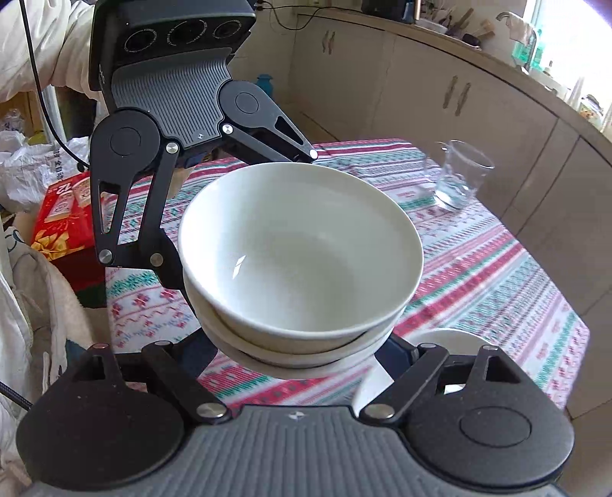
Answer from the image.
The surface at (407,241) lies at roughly 129 mm from the camera.
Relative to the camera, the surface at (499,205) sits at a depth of 806 mm.
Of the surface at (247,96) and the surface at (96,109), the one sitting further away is the surface at (96,109).
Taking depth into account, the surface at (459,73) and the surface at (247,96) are 1007 mm apart.
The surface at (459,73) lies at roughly 731 mm from the camera.
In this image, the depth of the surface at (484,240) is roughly 374 mm.
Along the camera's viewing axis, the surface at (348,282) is 143 mm out.
